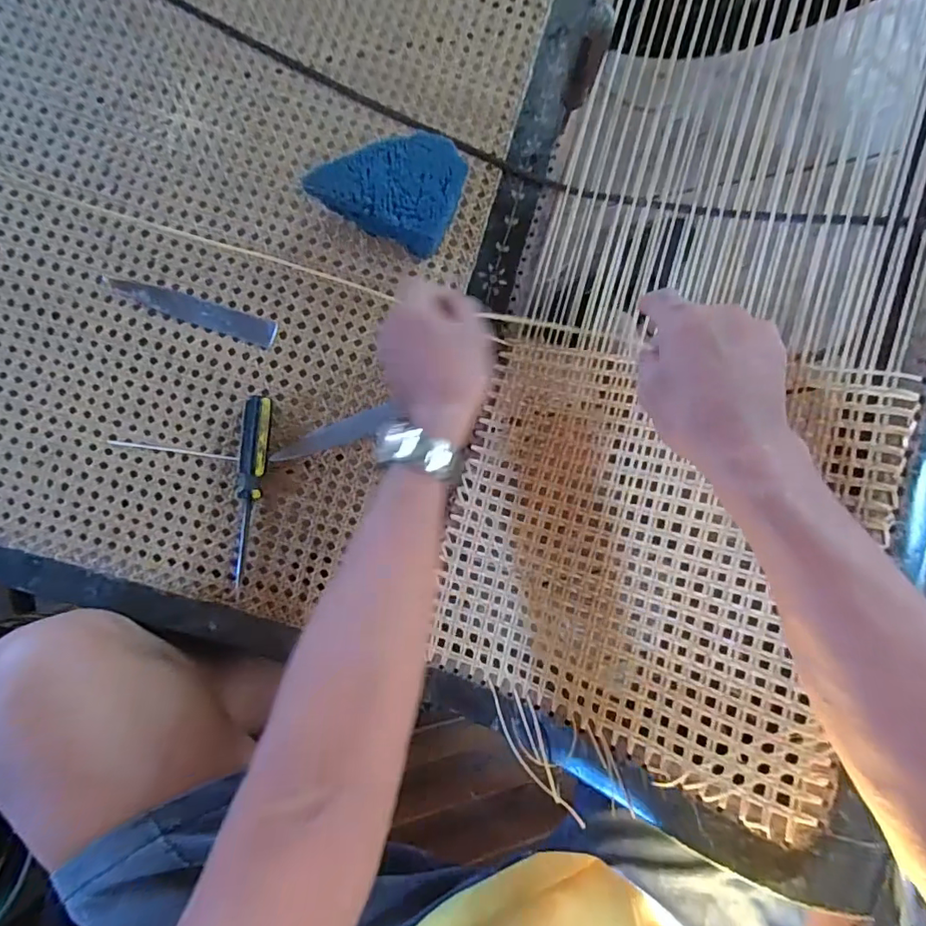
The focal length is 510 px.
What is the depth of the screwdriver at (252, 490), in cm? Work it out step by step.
Edges: (256, 395), (240, 582)
Actual span parallel to the image plane ≈ 15.6 cm
Span in pixels = sqrt((256 - 240)^2 + (582 - 395)^2) = 188 px
Depth = focal length * actual span / span in pixels = 510 * 15.6 / 188 = 42.3 cm
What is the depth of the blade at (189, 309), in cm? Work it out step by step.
Edges: (102, 281), (276, 336)
Actual span parallel to the image plane ≈ 15.6 cm
Span in pixels = sqrt((276 - 102)^2 + (336 - 281)^2) = 182 px
Depth = focal length * actual span / span in pixels = 510 * 15.6 / 182 = 43.7 cm
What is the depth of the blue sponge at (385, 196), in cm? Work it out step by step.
Edges: (305, 175), (442, 243)
Actual span parallel to the image plane ≈ 12.8 cm
Span in pixels = sqrt((442 - 305)^2 + (243 - 175)^2) = 153 px
Depth = focal length * actual span / span in pixels = 510 * 12.8 / 153 = 42.7 cm
